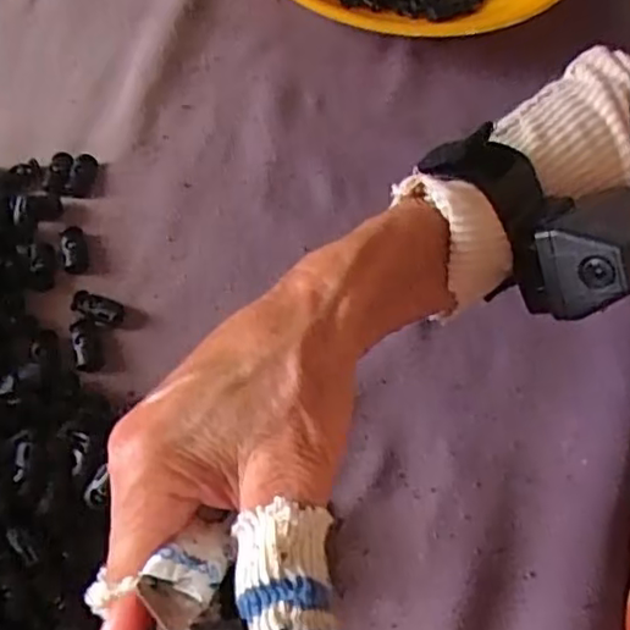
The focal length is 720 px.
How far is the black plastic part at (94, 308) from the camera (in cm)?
38.6
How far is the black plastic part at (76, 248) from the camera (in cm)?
40.5
